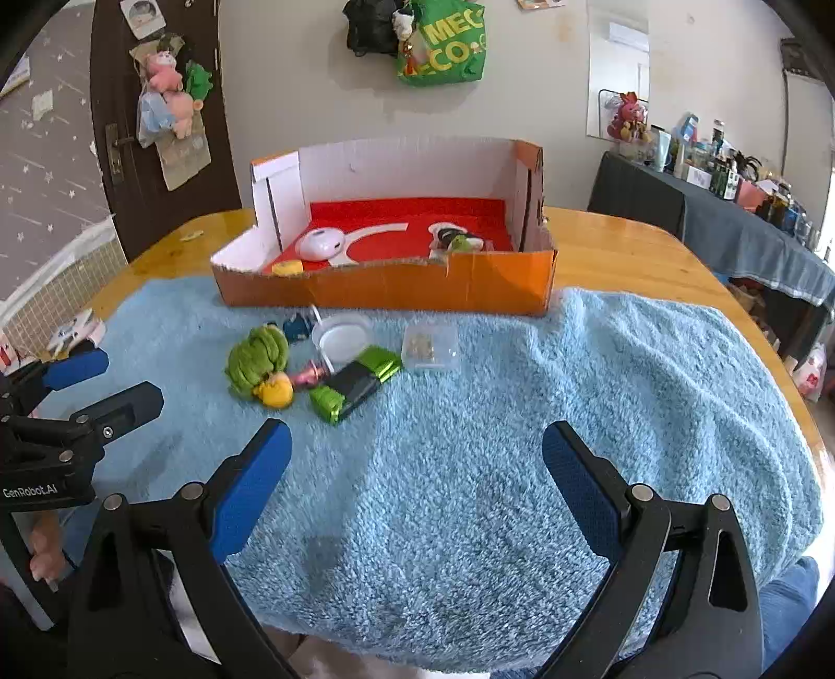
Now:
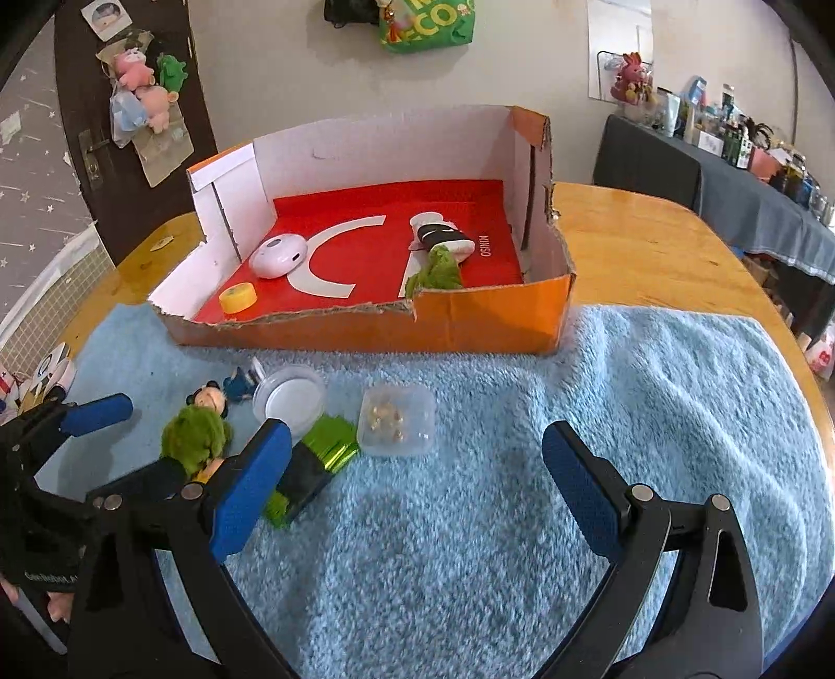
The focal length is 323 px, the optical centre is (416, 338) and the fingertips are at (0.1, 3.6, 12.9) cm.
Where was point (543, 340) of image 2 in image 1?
[535, 302]
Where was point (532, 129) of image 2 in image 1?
[530, 157]
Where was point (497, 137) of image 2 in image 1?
[502, 165]
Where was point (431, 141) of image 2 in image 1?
[447, 163]
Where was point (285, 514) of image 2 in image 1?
[339, 411]
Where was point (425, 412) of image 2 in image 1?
[450, 344]
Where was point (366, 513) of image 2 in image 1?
[407, 410]
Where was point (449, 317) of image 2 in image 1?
[470, 275]
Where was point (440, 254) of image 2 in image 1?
[460, 241]
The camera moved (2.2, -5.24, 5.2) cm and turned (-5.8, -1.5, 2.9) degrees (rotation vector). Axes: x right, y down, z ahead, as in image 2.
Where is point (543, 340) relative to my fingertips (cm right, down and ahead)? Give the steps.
Same point in image 1: (535, 302)
Lens distortion: small
With the camera's turn undone = (535, 302) rotated by (5.8, 1.5, -2.9) degrees = (544, 261)
Parallax in y = 261 - 340 = -79 px
Pixels from centre = 261 - 338 = -77 px
Depth = (focal length · move down - pixels from centre · move ahead) / parallax = (323 · (-5.24) - (-77) · 5.2) / (-79) = (-1692.52 - (-400.4)) / (-79) = -1292.12 / (-79) = 16.4 cm
Right of the camera ≈ 6.8 cm
Down from the camera ≈ 0.1 cm
From the fingertips = (right, down, depth) - fingertips = (6.8, 0.1, 16.4) - (0.1, 3.6, 12.9) = (6.7, -3.5, 3.5) cm
Is that point where the fingertips would close? no
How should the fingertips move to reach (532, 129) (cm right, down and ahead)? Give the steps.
Same point in image 1: (530, 157)
Lens distortion: significant, but it mostly cancels in the depth
With the camera's turn undone = (530, 157) rotated by (5.8, 1.5, -2.9) degrees = (537, 103)
Parallax in y = 103 - 129 = -26 px
Pixels from centre = 103 - 338 = -235 px
Depth = (focal length · move down - pixels from centre · move ahead) / parallax = (323 · (-5.24) - (-235) · 5.2) / (-26) = (-1692.52 - (-1222)) / (-26) = -470.52 / (-26) = 18.1 cm
Right of the camera ≈ 8.2 cm
Down from the camera ≈ -14.7 cm
From the fingertips = (right, down, depth) - fingertips = (8.2, -14.7, 18.1) - (0.1, 3.6, 12.9) = (8.1, -18.3, 5.2) cm
Is that point where the fingertips would close? no
